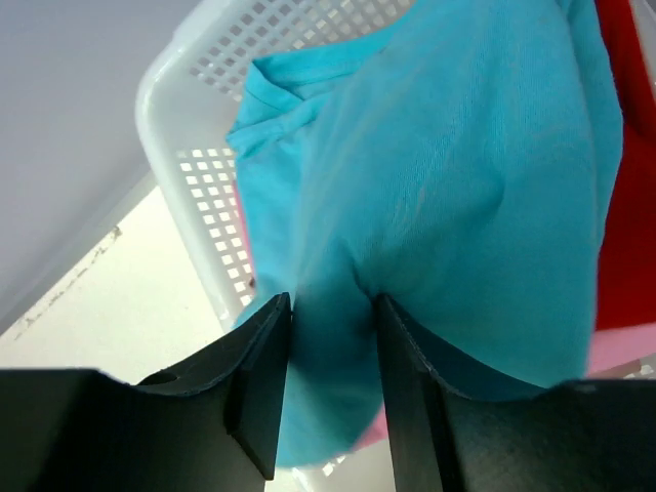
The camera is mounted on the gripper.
Operator: From the camera's view, to reach the teal cloth at (428, 161), which way must the white slotted basket at (190, 91) travel horizontally?
A. left
B. right
Robot: B
Operator: Can you tell me whether moving the gripper 0.4 m forward would bring its fingertips beyond the white slotted basket at (190, 91)?
A. No
B. Yes
Robot: B
Operator: To be at the teal cloth at (428, 161), must the white slotted basket at (190, 91) go farther from the camera or closer to it?
A. closer
B. farther
Robot: A
